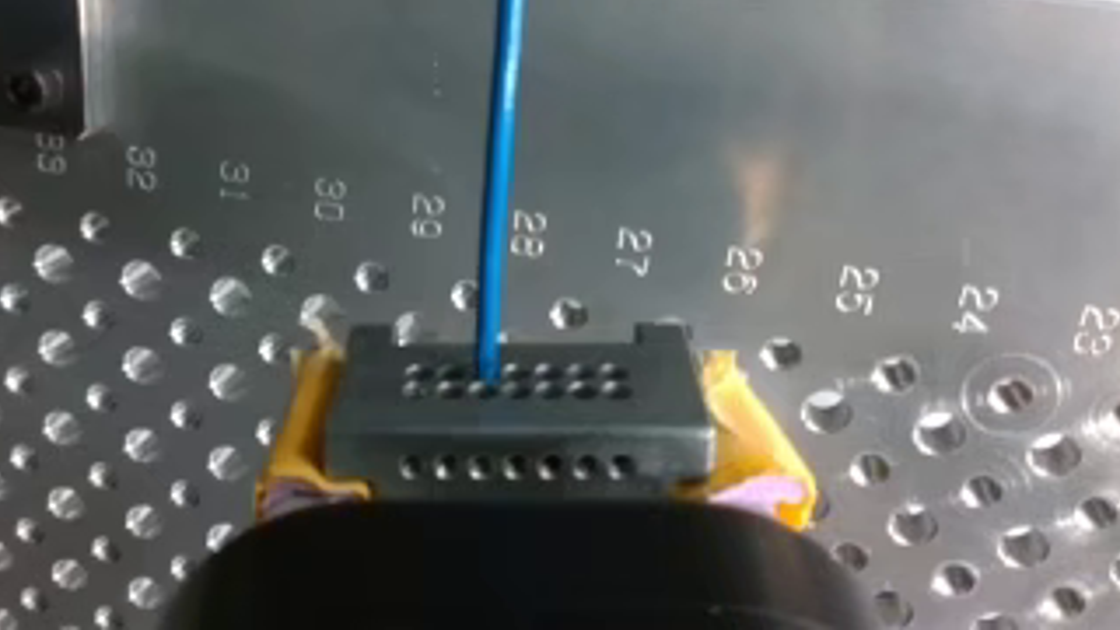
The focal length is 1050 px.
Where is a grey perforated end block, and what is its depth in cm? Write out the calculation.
Position in the image: (589, 425)
Endpoints: (330, 411), (705, 411)
Apparent span = 705 − 330 = 375 px
True span ≈ 3.9 cm
Distance = focal length × true span ÷ apparent span = 1050 × 3.9 ÷ 375 = 10.9 cm
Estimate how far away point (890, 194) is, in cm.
18.1
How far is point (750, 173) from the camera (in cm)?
18.6
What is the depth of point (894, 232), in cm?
18.4
